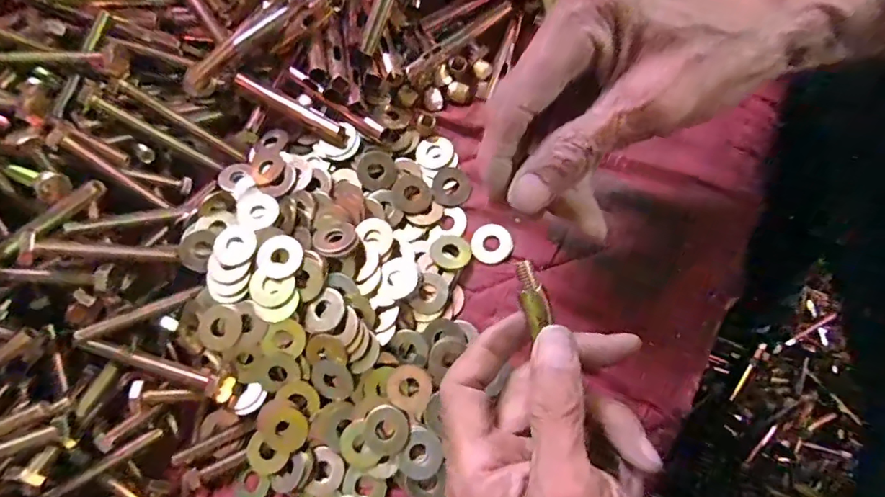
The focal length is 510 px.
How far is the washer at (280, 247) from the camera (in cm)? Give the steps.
Endpoints: (256, 257), (303, 257)
Real size ~ 2.6 cm
Size in pixels = 303 - 256 = 47 px
Depth = focal length * real size / size in pixels = 510 * 2.6 / 47 = 28.2 cm
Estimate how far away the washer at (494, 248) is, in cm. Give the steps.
Endpoints: (470, 243), (513, 243)
Real size ~ 2.6 cm
Size in pixels = 513 - 470 = 43 px
Depth = focal length * real size / size in pixels = 510 * 2.6 / 43 = 30.8 cm
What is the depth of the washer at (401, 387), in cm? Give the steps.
Endpoints: (389, 376), (428, 402)
Real size ~ 2.6 cm
Size in pixels = sqrt((428 - 389)**2 + (402 - 376)**2) = 47 px
Depth = focal length * real size / size in pixels = 510 * 2.6 / 47 = 28.2 cm
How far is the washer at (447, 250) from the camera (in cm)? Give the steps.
Endpoints: (429, 252), (472, 253)
Real size ~ 2.6 cm
Size in pixels = sqrt((472 - 429)**2 + (253 - 252)**2) = 43 px
Depth = focal length * real size / size in pixels = 510 * 2.6 / 43 = 30.8 cm
